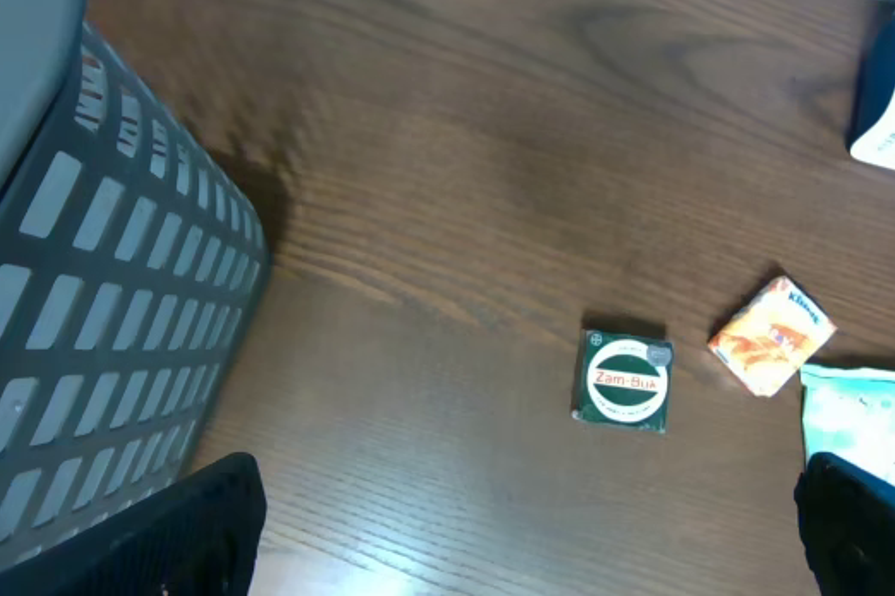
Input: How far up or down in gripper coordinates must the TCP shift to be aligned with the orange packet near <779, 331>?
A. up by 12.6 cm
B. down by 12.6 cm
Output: B.
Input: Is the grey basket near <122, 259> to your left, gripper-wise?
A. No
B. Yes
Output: B.
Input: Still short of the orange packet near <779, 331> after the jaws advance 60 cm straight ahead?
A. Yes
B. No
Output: B.
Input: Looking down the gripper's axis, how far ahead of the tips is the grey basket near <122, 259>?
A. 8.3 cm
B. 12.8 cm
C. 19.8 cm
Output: B.
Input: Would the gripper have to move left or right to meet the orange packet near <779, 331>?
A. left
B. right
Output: B.
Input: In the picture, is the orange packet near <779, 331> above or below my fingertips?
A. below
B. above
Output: B.
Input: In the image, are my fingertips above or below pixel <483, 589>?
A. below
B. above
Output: B.
